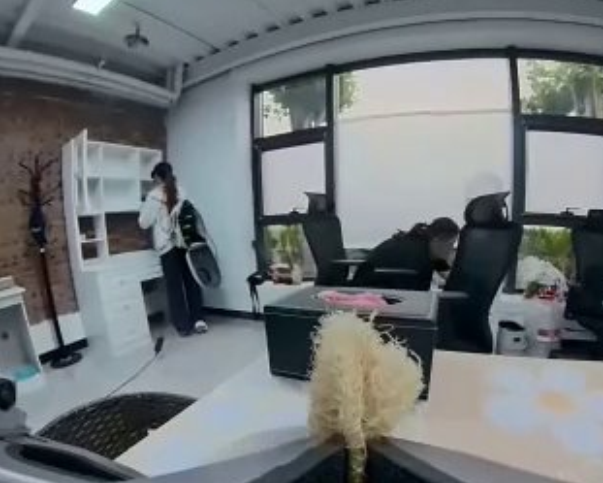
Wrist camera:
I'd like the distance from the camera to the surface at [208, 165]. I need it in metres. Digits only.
3.307
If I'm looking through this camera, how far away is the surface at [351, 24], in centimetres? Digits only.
231.8
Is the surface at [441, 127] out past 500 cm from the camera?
nope
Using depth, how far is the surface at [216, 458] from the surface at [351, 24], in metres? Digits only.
2.997
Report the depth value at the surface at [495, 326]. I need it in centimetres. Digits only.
179.5
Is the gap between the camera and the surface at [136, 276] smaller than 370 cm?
yep
